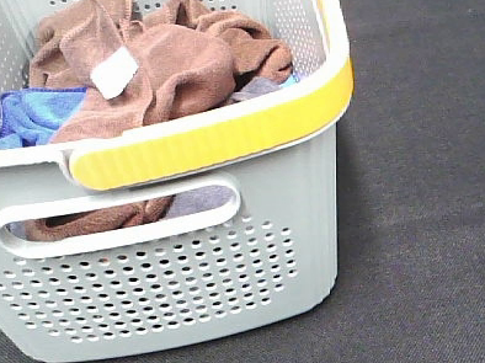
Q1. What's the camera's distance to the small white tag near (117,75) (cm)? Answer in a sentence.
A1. The small white tag near (117,75) has a depth from the camera of 44.1 cm.

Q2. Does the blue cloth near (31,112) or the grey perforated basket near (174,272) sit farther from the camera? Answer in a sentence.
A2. Of the blue cloth near (31,112) and the grey perforated basket near (174,272), the more distant from the viewpoint is the blue cloth.

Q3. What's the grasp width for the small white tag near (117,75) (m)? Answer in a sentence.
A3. A grasp on the small white tag near (117,75) requires a jaw opening of about 0.035 m.

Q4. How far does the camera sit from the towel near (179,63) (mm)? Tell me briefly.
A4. The towel near (179,63) is at a depth of 493 mm.

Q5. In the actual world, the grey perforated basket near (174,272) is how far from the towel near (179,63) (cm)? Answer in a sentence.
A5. A straight line from the grey perforated basket near (174,272) to the towel near (179,63) would be 21.5 cm long.

